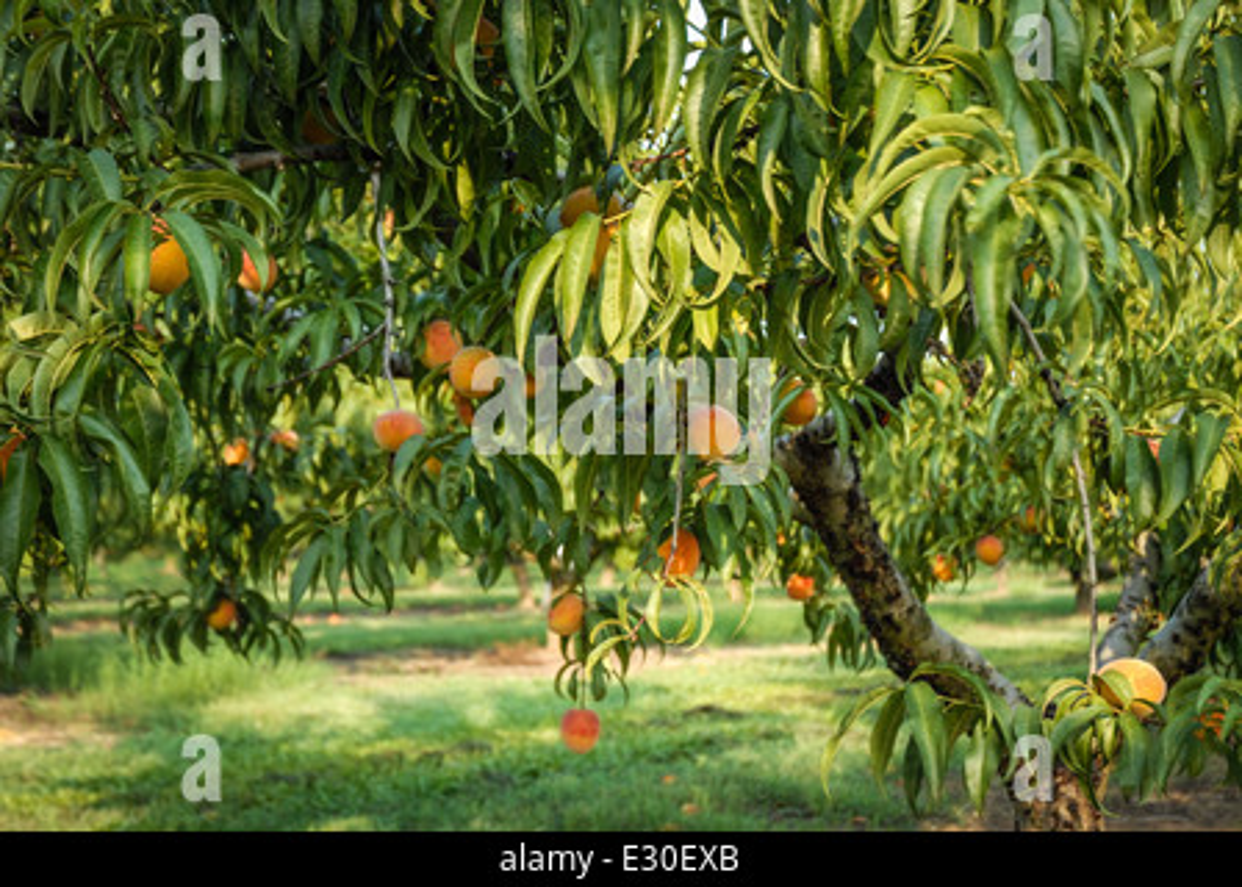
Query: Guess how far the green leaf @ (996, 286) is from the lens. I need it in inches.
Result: 56.4 inches
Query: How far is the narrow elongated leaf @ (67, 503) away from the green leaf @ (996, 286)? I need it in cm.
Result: 93.8 centimeters
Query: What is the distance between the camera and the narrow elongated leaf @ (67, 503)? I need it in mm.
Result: 1694 millimeters
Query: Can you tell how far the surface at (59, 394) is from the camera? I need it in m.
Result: 1.744 meters
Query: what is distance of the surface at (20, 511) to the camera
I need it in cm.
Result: 168.5 centimeters
